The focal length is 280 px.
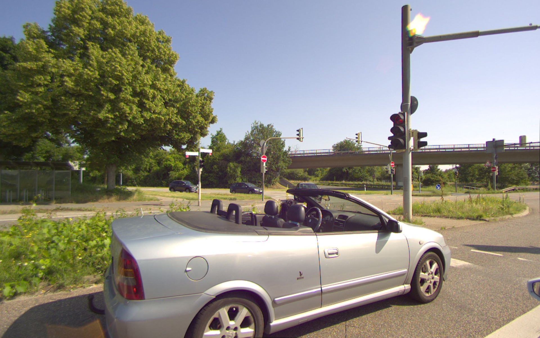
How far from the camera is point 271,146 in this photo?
49.1 meters

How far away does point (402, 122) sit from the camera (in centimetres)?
860

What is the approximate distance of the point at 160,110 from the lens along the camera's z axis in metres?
18.3

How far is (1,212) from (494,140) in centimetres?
4792

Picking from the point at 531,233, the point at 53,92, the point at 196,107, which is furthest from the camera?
the point at 196,107

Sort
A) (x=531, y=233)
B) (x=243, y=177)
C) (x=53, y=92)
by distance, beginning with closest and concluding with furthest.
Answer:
(x=531, y=233), (x=53, y=92), (x=243, y=177)

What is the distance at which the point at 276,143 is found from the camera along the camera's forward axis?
49.5 meters

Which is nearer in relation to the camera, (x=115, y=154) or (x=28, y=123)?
(x=28, y=123)

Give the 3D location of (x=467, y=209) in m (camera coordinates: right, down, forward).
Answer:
(7.27, 1.36, 10.28)

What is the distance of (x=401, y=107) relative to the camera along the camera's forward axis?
8961 mm

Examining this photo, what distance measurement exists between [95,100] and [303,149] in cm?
4222

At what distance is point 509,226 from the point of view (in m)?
8.10

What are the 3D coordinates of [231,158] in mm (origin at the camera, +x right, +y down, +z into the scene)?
(-7372, -2169, 50246)

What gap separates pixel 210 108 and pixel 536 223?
19.3 meters

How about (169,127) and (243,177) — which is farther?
(243,177)

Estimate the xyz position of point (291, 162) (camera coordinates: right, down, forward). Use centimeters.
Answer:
(408, -169, 5937)

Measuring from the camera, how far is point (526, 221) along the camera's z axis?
29.6 feet

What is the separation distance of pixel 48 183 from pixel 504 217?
2907 cm

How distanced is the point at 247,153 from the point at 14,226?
47000mm

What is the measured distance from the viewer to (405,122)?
8819mm

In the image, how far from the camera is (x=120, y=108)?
52.9ft

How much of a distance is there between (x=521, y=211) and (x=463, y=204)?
9.18 ft
